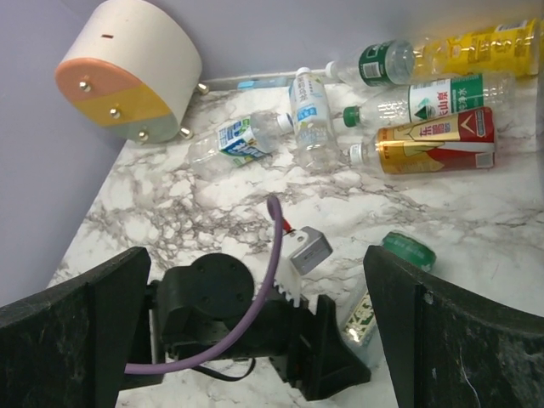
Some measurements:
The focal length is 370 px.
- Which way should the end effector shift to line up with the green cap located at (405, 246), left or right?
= right
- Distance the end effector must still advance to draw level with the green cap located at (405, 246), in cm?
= 14.8
